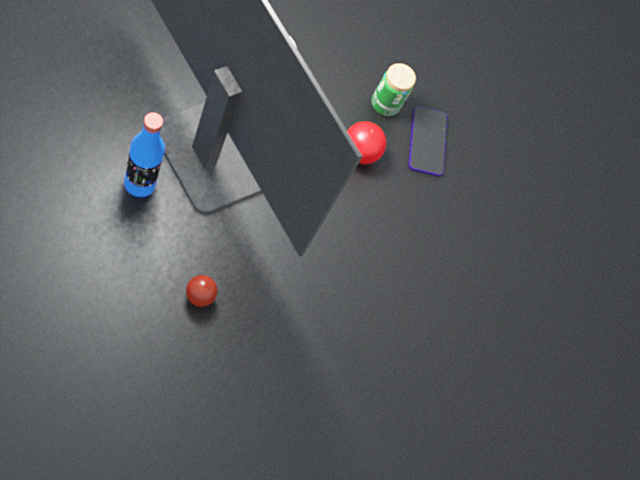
For this image, determine the depth of the ball at [201, 290]. Report lengths in cm. Round it. Answer in JSON.

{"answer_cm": 185}

When you look at this photo, can you tell me which of the two, the monitor at [256, 117] or the phone at [428, 141], is positioned farther away from the camera that took it? Answer in JSON.

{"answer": "phone"}

The jar at [393, 90] is how far from the camera? Report lengths in cm. Round it. Answer in JSON.

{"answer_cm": 210}

Say whether the surface at [169, 39] sits closer to the lens than the surface at [619, 8] does. Answer in JSON.

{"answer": true}

